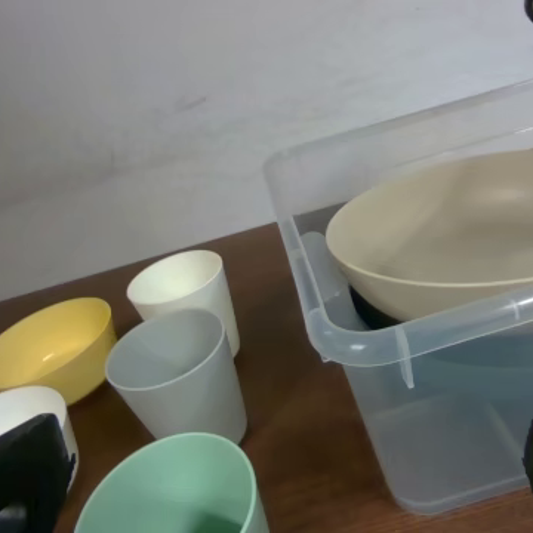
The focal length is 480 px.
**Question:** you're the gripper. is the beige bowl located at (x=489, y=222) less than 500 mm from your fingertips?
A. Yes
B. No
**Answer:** A

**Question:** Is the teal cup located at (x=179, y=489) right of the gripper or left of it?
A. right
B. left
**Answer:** B

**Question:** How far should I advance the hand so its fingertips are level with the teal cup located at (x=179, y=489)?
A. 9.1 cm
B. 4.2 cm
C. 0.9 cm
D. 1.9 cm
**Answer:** A

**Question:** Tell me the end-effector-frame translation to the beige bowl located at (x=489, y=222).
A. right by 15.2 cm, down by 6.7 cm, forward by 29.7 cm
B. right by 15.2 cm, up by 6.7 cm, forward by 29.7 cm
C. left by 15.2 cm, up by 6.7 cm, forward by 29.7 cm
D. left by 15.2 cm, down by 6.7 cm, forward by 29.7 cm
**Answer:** A

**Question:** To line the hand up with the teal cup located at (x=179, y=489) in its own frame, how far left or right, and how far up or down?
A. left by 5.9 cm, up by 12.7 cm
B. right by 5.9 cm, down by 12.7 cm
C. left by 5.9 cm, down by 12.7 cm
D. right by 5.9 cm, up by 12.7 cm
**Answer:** C

